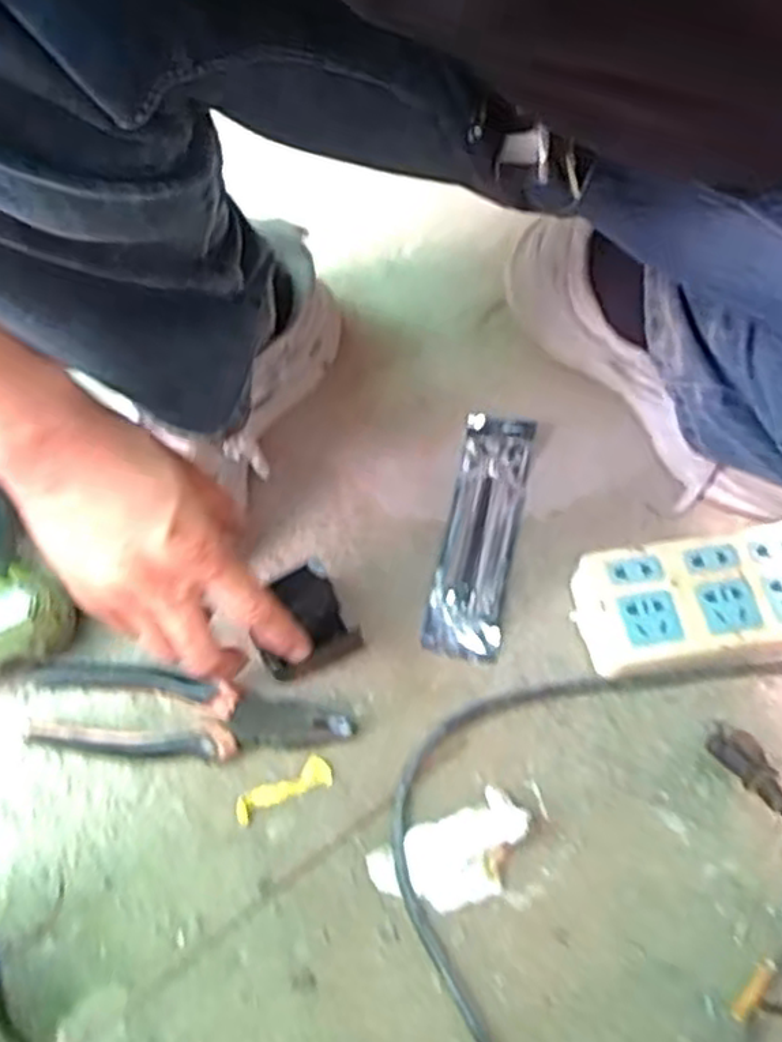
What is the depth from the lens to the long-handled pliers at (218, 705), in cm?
53.8
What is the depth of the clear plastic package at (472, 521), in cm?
59.2
